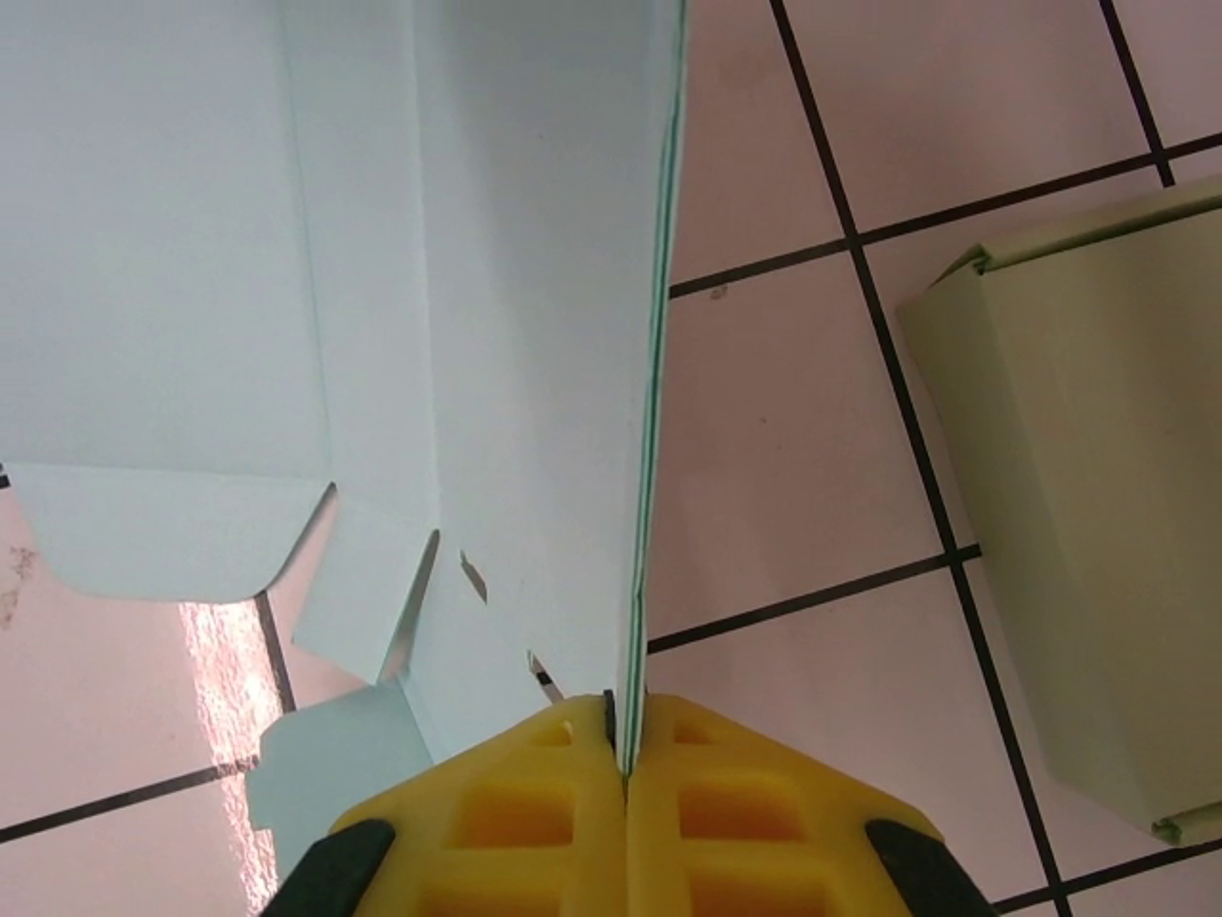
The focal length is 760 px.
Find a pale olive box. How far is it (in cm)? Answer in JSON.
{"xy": [1066, 344], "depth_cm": 18.6}
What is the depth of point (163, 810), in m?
0.21
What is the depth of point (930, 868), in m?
0.06
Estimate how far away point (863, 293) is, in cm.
22.8
